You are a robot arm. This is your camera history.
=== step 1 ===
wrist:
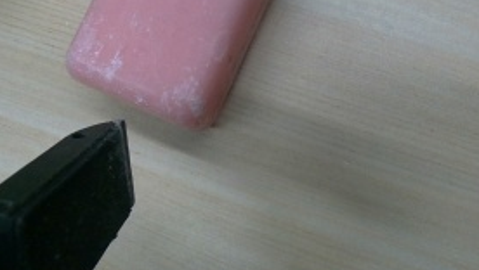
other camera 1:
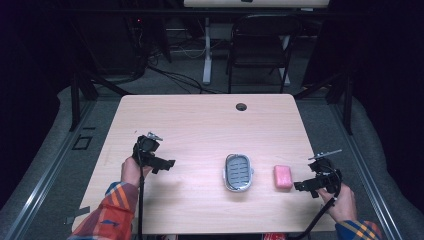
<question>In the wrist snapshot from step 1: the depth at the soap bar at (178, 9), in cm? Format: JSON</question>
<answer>{"value_cm": 12.5}</answer>
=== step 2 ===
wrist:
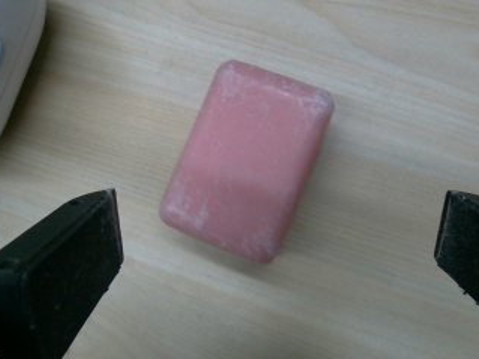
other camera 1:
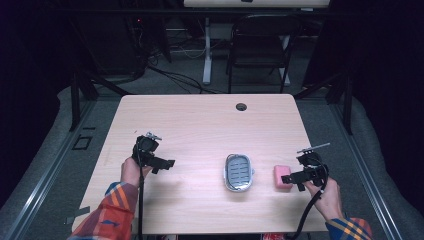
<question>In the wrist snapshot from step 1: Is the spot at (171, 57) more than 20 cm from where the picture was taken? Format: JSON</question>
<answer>{"value": false}</answer>
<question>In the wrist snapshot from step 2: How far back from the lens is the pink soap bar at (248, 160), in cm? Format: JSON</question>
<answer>{"value_cm": 13.1}</answer>
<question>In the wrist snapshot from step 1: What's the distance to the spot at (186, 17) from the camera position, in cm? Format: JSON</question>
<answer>{"value_cm": 12.4}</answer>
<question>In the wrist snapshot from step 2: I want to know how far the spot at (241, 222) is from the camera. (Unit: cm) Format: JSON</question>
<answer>{"value_cm": 12.8}</answer>
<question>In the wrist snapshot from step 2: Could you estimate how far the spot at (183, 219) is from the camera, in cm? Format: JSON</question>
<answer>{"value_cm": 13.2}</answer>
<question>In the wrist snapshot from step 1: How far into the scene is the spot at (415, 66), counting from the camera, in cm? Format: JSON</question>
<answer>{"value_cm": 14.0}</answer>
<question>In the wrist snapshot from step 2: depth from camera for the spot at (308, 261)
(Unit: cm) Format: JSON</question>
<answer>{"value_cm": 15.1}</answer>
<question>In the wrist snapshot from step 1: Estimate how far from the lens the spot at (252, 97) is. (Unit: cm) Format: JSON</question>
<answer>{"value_cm": 15.0}</answer>
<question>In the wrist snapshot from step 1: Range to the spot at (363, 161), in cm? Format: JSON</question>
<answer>{"value_cm": 14.2}</answer>
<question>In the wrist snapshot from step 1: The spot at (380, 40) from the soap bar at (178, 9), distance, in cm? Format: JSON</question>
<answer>{"value_cm": 7.8}</answer>
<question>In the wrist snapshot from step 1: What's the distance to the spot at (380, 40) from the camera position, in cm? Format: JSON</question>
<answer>{"value_cm": 14.2}</answer>
